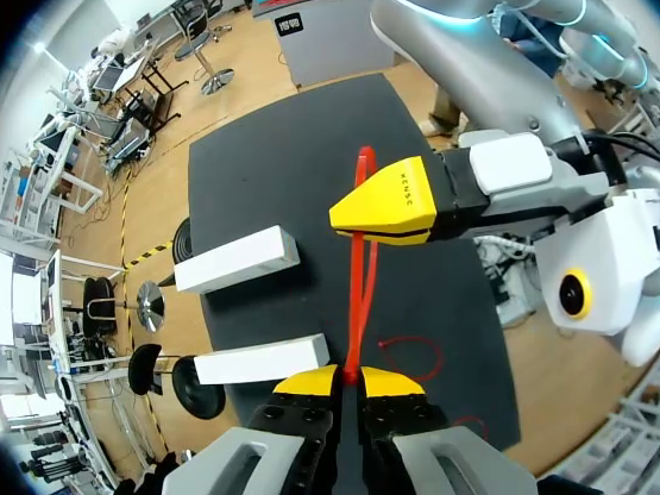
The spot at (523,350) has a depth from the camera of 105 cm.
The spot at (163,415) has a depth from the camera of 132 cm.
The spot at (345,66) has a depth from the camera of 155 cm.
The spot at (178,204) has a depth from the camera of 165 cm.
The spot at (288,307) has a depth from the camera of 55 cm.
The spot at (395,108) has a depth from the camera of 63 cm.
